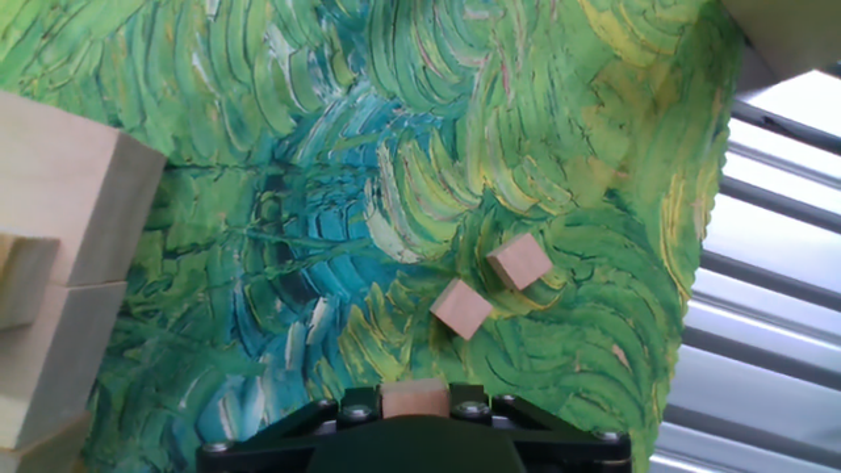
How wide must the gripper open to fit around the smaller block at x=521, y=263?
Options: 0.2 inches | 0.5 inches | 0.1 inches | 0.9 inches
0.9 inches

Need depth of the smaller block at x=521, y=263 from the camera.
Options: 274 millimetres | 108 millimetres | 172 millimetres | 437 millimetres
274 millimetres

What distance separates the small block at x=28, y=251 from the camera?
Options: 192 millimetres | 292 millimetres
192 millimetres

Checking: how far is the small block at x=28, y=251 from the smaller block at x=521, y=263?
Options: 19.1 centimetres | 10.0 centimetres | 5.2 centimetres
19.1 centimetres

